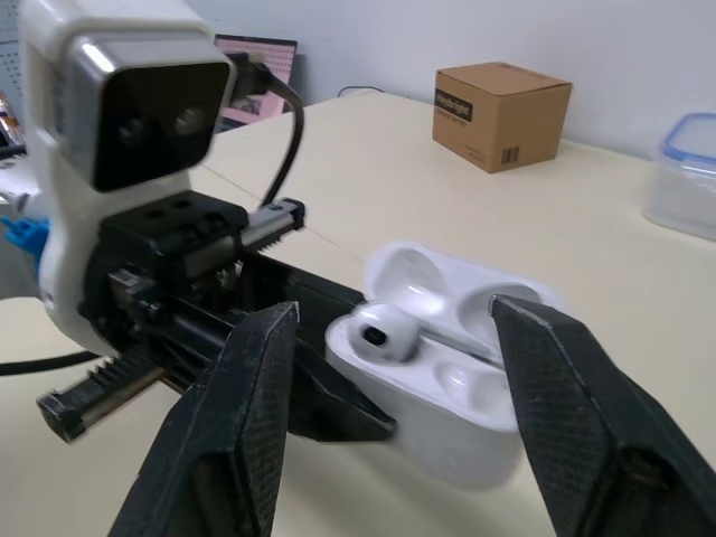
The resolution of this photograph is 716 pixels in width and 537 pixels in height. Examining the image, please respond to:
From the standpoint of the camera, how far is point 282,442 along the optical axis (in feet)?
0.27

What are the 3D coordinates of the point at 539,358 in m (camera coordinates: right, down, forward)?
(0.031, 0.015, 0.077)

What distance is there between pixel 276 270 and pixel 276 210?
0.03m

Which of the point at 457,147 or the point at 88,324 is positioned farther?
the point at 457,147

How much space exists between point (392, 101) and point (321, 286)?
2.470 feet

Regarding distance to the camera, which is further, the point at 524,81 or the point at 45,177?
the point at 524,81

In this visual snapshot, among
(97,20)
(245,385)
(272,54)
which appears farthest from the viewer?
(272,54)

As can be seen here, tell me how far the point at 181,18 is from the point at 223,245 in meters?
0.07

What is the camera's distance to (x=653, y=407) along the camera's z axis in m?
0.06

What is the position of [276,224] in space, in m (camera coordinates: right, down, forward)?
(-0.032, -0.018, 0.173)

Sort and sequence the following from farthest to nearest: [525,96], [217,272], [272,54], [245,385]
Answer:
[272,54] > [525,96] > [217,272] > [245,385]

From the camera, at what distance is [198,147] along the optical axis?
0.14 m

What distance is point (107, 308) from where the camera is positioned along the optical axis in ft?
0.48

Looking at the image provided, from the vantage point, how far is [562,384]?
0.07 metres

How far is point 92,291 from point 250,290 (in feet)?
0.17

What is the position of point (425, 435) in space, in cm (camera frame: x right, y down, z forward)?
(1.5, 3.7, 9.9)

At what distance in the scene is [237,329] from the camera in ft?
0.27

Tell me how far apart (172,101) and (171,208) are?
4.0cm

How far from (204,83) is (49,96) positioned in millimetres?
39

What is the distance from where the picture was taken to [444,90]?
23.94 inches

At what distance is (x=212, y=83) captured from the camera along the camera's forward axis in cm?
12.3

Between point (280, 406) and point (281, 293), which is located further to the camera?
point (281, 293)

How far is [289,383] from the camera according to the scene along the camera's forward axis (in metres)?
0.09
